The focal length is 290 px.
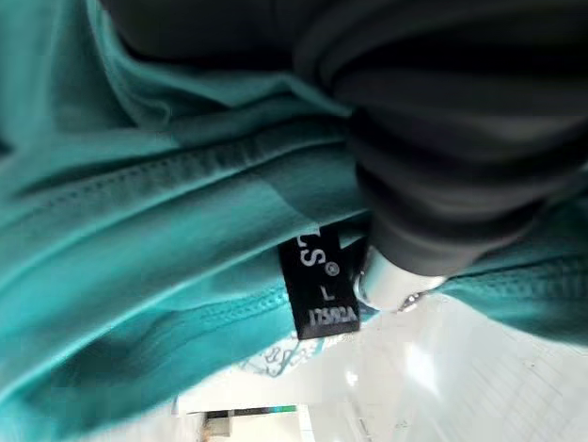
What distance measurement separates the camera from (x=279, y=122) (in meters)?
0.086

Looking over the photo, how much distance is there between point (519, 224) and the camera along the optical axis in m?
0.066

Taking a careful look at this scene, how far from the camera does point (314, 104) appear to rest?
81 mm

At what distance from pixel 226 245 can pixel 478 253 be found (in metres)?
0.070

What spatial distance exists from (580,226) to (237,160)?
0.345 ft

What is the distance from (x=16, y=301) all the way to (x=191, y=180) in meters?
0.060

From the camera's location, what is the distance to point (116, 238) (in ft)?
0.272

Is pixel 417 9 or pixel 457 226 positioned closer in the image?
pixel 417 9

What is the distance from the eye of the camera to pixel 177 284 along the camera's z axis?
0.093 meters

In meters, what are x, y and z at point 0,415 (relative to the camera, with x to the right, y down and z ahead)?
(-0.107, 0.071, 0.103)

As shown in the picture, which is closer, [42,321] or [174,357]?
[42,321]

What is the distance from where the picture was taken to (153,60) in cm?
7.7

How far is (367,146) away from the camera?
2.62 inches

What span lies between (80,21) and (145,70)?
2.7cm

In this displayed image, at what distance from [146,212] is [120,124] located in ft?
0.085

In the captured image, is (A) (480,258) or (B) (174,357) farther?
(B) (174,357)

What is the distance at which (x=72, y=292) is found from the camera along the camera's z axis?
8.5 centimetres

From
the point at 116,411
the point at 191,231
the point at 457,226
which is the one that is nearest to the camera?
the point at 457,226

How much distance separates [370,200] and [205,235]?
5.0cm

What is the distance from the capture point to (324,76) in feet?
0.216

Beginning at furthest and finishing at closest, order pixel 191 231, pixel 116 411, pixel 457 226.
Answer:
pixel 116 411
pixel 191 231
pixel 457 226

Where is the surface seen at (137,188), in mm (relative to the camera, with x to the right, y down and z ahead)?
(-43, -9, 82)

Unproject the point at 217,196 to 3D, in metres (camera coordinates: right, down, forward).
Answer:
(-0.023, -0.007, 0.088)
